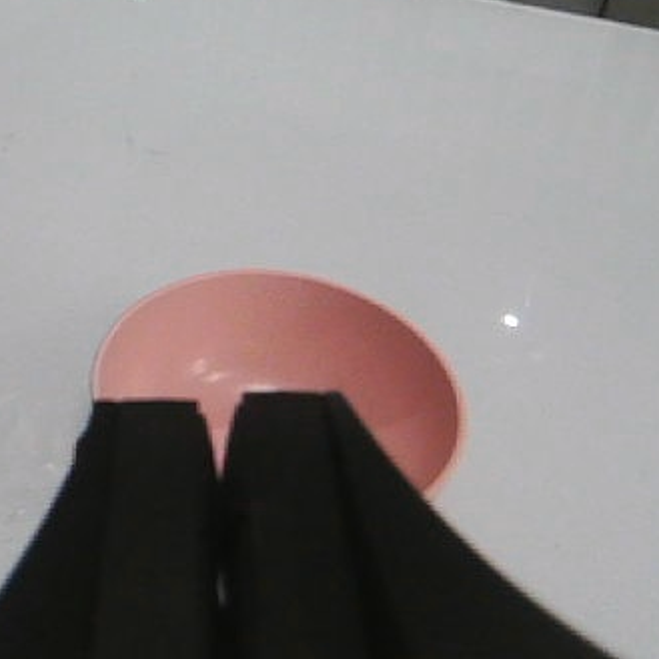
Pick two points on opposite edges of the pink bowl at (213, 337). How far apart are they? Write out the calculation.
Actual size ≈ 13.2 cm
Opposite edges: (100, 347), (457, 396)
Size in pixels = √((457 − 100)² + (396 − 347)²) = 360 px
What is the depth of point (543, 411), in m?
0.434
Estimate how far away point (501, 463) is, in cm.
40.6
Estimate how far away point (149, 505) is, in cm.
8.5
